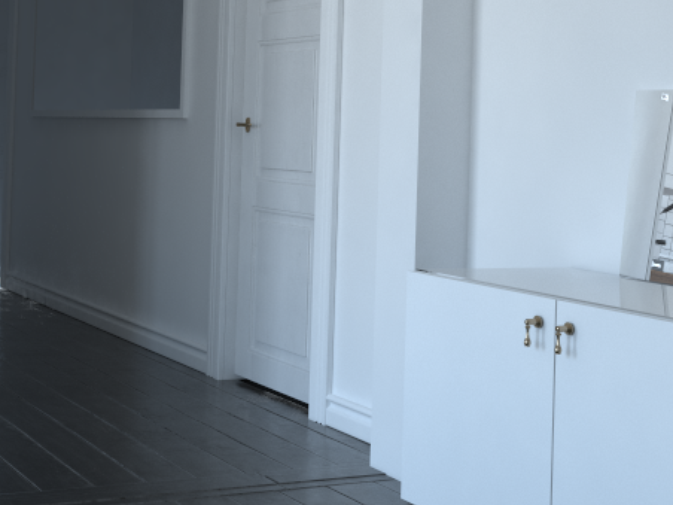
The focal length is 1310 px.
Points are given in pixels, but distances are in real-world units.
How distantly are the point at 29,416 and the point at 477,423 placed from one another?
2.17m

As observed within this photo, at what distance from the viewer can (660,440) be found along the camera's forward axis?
2856 mm

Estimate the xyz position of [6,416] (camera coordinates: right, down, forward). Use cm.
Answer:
(-124, 61, 491)

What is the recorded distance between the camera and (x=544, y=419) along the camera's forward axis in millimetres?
3166

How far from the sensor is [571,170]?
12.8 ft

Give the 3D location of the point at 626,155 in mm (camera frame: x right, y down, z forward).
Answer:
(789, -272, 3706)

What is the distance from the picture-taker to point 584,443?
3.05 metres

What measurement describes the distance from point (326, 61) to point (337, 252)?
726 mm

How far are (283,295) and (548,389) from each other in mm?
2451

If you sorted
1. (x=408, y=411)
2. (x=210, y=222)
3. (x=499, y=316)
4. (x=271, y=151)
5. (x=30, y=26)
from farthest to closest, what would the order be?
(x=30, y=26) → (x=210, y=222) → (x=271, y=151) → (x=408, y=411) → (x=499, y=316)

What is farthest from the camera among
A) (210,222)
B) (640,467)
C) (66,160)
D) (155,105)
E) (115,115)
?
(66,160)

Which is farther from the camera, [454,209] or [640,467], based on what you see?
[454,209]

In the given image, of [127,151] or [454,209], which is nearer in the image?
[454,209]

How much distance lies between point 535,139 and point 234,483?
140 cm

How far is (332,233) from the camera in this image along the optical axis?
5.01 meters

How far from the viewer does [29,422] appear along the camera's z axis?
483 centimetres

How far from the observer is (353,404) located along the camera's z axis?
4911 mm

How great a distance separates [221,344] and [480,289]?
8.70 feet

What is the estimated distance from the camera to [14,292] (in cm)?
846

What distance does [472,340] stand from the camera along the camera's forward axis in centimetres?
339

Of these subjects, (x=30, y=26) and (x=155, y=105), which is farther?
(x=30, y=26)

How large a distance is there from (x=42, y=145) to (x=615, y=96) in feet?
16.5

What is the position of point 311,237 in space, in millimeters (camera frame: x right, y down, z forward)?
(-101, -62, 5304)
